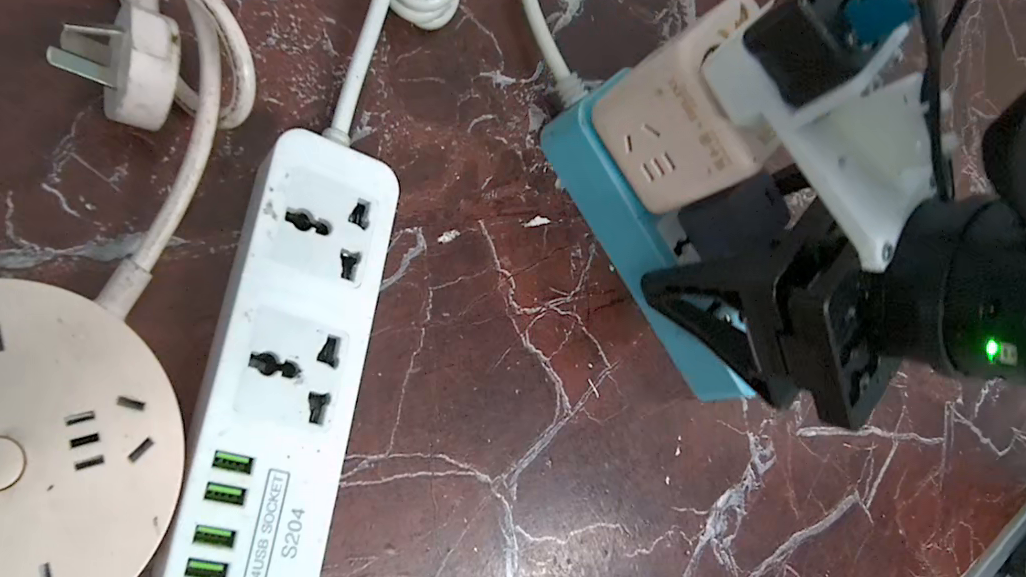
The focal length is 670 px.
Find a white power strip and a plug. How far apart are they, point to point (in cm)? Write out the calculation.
White power strip: pixel (237, 571), depth: about 21.4 cm
Plug: pixel (124, 54), depth: about 21.6 cm
Difference across the image: about 15.9 cm
Depth difference = 21.6 - 21.4 = 0.2 cm
Distance = sqrt(difference across the image^2 + depth difference^2) = sqrt(15.9^2 + 0.2^2) = 15.9 cm
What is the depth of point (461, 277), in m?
0.300
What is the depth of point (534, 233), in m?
0.321
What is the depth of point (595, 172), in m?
0.304
